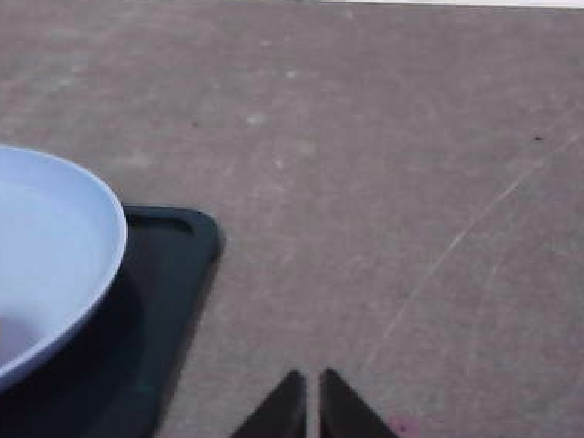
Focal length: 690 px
Input: How far away from the viewer does the surface at [417, 434] sit? In inches, please. Tell me briefly.
Output: The surface at [417, 434] sits about 10.1 in away.
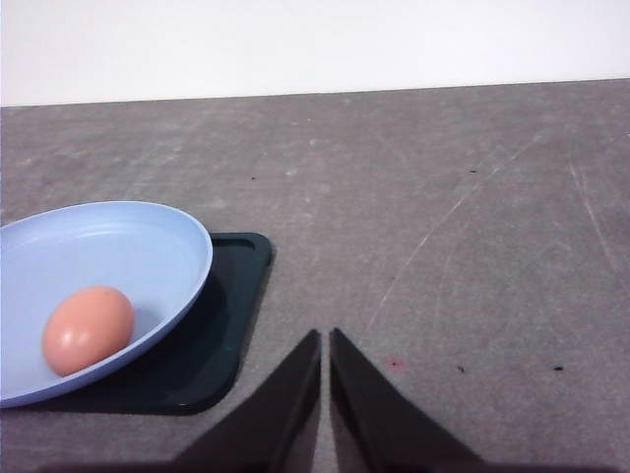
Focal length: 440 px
Input: How far away from the viewer does the surface at [40, 306] sit? In inches, please. Tell me briefly.
Output: The surface at [40, 306] sits about 12.2 in away.
